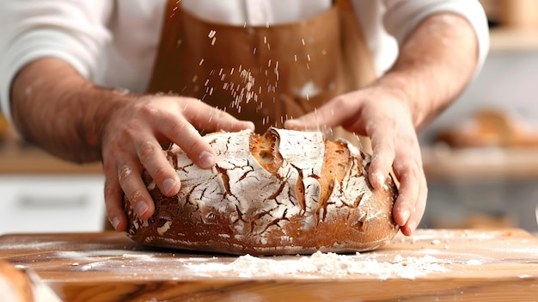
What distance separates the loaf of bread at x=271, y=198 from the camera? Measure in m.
1.15 m.

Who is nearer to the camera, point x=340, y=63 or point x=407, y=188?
Point x=407, y=188.

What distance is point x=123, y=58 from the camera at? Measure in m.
1.55 m.

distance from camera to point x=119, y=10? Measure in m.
1.52 m.

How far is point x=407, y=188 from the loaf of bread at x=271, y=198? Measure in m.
0.15 m.

